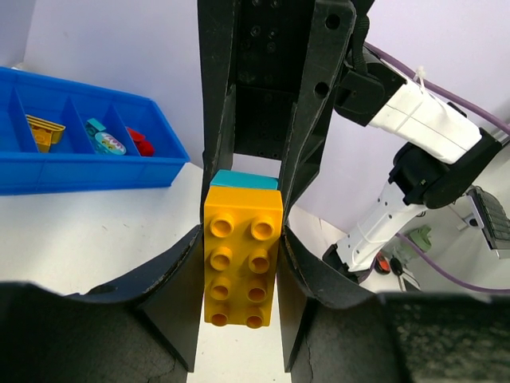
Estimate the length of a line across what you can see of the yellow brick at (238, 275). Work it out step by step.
Real span ≈ 6.3 cm
Edges: (235, 323), (244, 188)
Span in pixels = √((244 − 235)² + (323 − 188)²) = 135 px
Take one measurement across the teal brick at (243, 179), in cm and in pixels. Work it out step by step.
Real span ≈ 3.1 cm
Edges: (213, 177), (278, 182)
Span in pixels = √((278 − 213)² + (182 − 177)²) = 65 px
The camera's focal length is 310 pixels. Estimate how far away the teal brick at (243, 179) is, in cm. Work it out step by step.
Depth = focal length × real span / span in pixels = 310 × 3.1 / 65 = 14.8 cm
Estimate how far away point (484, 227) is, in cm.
68.9
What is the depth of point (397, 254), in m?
1.13
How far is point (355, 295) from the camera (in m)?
0.07
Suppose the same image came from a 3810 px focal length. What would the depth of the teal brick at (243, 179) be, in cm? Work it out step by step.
Depth = focal length × real span / span in pixels = 3810 × 3.1 / 65 = 181.7 cm
